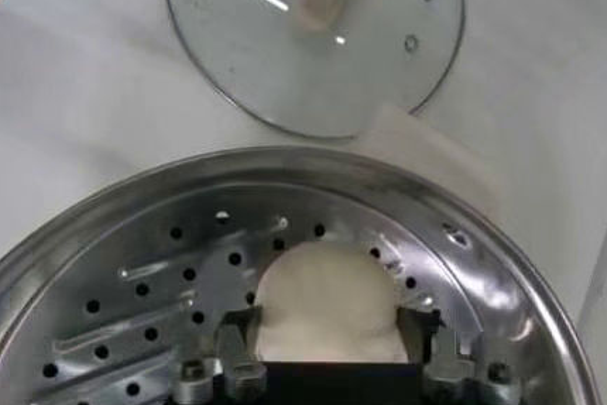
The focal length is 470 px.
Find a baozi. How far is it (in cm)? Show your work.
Position in the image: (329, 304)
Endpoints: (256, 301), (398, 301)
Size in pixels = 398 - 256 = 142 px
True size ≈ 7.2 cm
Distance from the camera = focal length × true size / size in pixels = 470 × 7.2 / 142 = 23.8 cm
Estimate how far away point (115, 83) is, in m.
0.392
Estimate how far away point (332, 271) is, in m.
0.238
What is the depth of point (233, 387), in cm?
14.9
